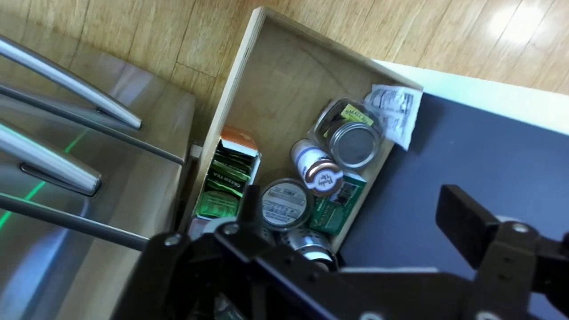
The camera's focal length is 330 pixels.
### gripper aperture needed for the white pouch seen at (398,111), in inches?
I'd estimate 3.8 in.

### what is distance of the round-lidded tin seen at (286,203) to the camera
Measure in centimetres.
It's about 65.9 cm away.

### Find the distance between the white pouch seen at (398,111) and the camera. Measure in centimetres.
61.1 cm, roughly.

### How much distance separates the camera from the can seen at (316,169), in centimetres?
Depth: 56.6 cm.

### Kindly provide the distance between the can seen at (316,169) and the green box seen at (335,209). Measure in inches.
My estimate is 5.5 in.

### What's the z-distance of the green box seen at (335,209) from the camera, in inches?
The depth is 26.3 in.

